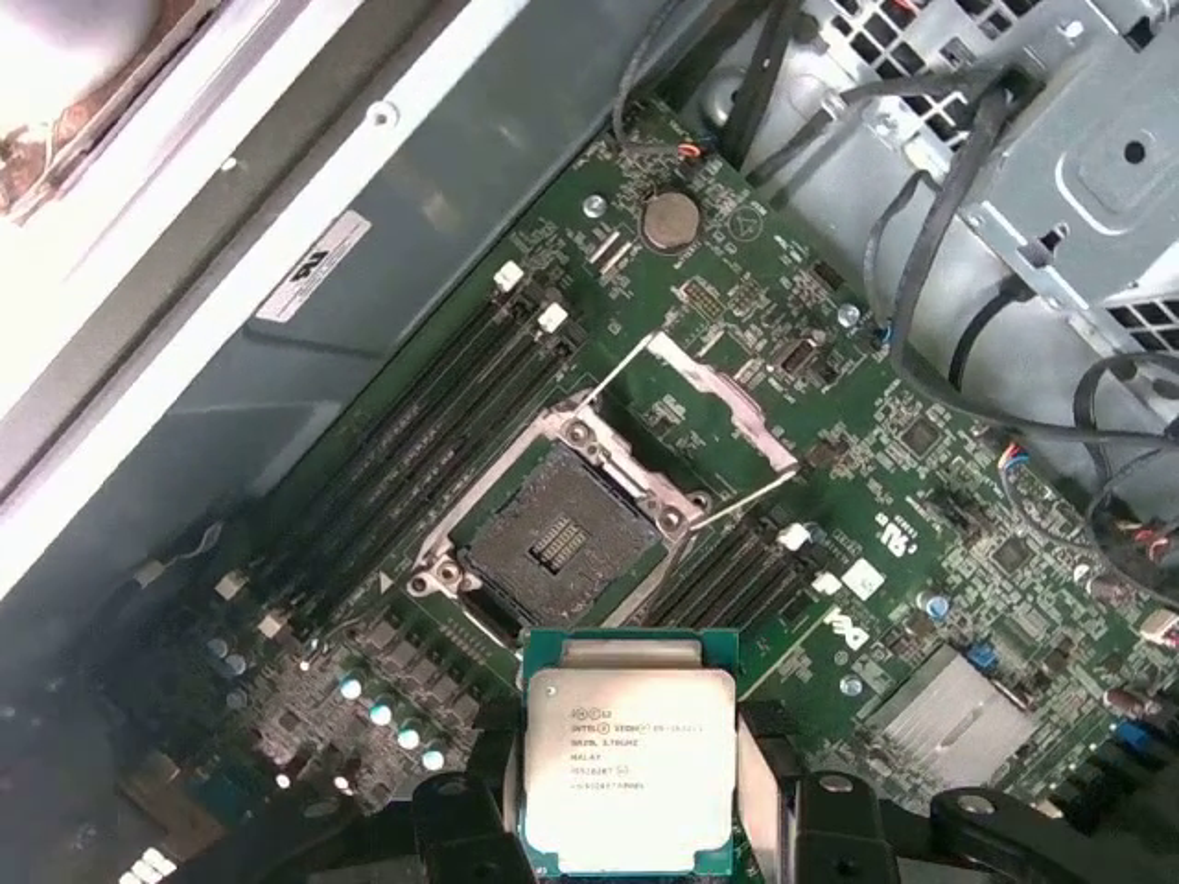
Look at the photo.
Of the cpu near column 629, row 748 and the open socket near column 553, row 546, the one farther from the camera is the open socket.
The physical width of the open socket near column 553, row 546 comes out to nine centimetres.
